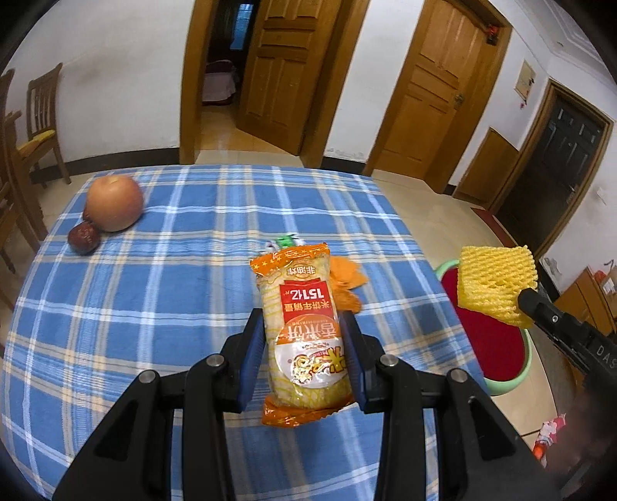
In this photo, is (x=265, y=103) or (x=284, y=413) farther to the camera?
(x=265, y=103)

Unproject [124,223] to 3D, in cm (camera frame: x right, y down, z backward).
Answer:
(-20.8, -3.7, -21.3)

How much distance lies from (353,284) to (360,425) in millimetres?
137

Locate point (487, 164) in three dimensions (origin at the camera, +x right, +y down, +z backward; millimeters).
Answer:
(1918, -956, -1824)

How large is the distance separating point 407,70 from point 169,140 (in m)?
1.650

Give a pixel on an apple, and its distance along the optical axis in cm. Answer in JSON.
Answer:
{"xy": [114, 202], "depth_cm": 19.0}

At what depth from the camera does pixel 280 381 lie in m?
0.094

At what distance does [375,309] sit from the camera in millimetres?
231

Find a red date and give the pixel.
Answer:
(83, 238)

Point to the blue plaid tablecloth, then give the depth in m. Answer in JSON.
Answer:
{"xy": [173, 292], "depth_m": 0.193}

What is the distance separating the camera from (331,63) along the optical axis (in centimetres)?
111.3

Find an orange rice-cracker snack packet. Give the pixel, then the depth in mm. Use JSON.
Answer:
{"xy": [304, 331], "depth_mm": 106}

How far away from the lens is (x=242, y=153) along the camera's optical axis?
5.403ft

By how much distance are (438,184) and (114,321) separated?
8.204 feet

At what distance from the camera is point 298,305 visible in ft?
0.376

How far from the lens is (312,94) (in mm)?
1397

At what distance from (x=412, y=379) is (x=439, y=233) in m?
1.714

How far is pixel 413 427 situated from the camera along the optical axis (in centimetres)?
4.7

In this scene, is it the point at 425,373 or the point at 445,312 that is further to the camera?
the point at 445,312

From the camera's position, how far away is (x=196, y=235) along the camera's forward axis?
246 millimetres

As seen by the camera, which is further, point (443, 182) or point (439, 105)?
point (443, 182)

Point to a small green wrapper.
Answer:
(283, 242)
